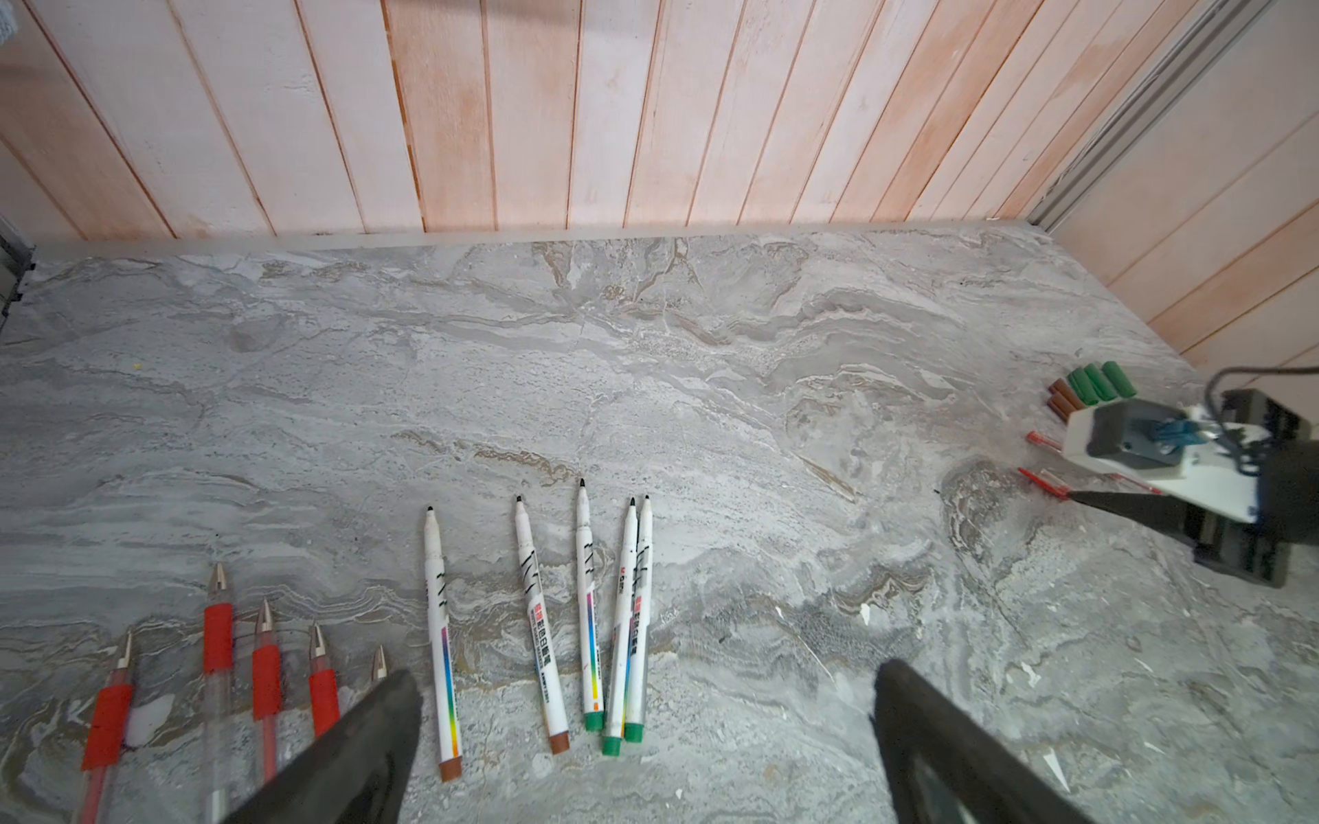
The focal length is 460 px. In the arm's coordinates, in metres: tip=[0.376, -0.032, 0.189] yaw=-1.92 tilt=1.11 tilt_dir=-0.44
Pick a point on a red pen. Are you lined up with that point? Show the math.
Red pen: at (103, 750)
Spot straight below the gripper: (579, 753)
Offset right in the picture ≈ -0.205 m
Offset up in the picture ≈ 0.000 m
Picture right, in the arm's axes = (cos(yaw), sin(yaw)) = (cos(-1.92), sin(-1.92)) = (-0.342, -0.940)
Picture up, in the arm's axes = (-sin(yaw), cos(yaw)) = (0.940, -0.342)
Move = offset right × picture right + offset up × picture up = -0.205 × (-0.342, -0.940) + 0.000 × (0.940, -0.342) = (0.070, 0.193) m
Goal = tip + move = (0.376, -0.032) + (0.070, 0.193) = (0.446, 0.161) m
Length of the move = √(0.070² + 0.193²) = 0.205 m
Lined up (within 0.02 m)? 0.205 ≥ 0.02, so no
